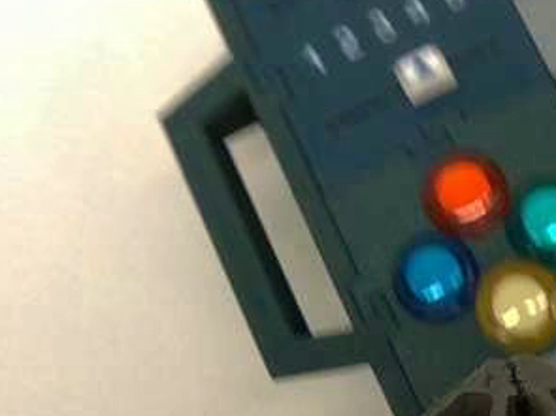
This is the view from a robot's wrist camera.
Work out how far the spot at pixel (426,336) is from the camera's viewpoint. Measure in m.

It's 0.304 metres away.

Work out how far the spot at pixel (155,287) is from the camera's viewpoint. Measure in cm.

About 43.5 centimetres.

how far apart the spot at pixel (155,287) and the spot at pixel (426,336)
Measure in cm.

I'd say 17.5 centimetres.

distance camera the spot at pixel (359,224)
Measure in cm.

Estimated at 31.9 centimetres.

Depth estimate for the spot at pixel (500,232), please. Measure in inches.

I'd say 11.8 inches.

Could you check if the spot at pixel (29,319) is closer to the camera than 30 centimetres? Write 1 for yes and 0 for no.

0

